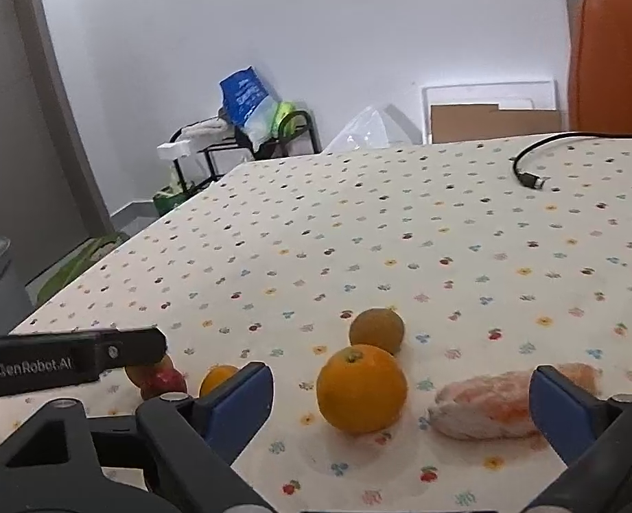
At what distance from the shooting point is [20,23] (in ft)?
7.222

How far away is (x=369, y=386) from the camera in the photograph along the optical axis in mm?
202

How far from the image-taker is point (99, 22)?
90.21 inches

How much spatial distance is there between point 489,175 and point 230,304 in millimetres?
240

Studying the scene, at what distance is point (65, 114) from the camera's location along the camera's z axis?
2430 mm

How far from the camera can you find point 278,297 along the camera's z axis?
13.14 inches

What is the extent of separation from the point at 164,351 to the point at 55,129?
2.699 m

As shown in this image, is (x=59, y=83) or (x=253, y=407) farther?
(x=59, y=83)

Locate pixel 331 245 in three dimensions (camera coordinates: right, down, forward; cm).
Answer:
(1.1, -0.8, 37.6)

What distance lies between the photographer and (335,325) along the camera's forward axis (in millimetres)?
290

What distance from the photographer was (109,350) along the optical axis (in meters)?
0.214

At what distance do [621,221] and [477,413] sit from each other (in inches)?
7.88

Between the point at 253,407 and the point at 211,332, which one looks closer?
the point at 253,407

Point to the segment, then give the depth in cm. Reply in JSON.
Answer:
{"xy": [495, 405], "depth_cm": 18.1}

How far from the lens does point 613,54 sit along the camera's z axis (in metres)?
0.449

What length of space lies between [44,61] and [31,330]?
2.470 metres

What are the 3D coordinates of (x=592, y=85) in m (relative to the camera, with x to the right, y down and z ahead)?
(0.277, -0.177, 0.448)

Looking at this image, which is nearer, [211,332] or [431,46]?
[211,332]
